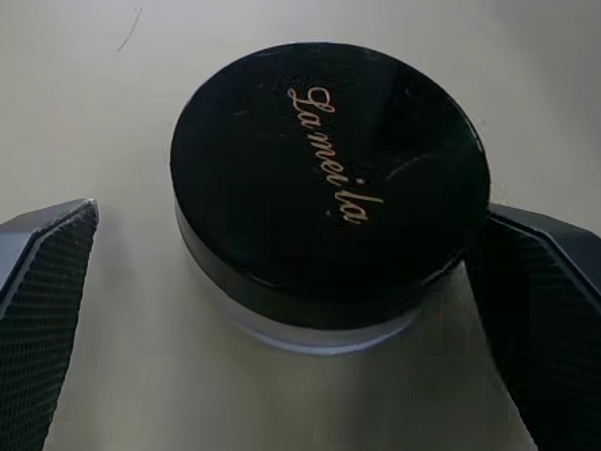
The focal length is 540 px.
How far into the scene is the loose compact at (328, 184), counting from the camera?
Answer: Along the camera's viewing axis, the loose compact at (328, 184) is 7.9 cm out.
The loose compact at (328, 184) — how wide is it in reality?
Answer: Edge to edge, the loose compact at (328, 184) spans 4.8 cm.
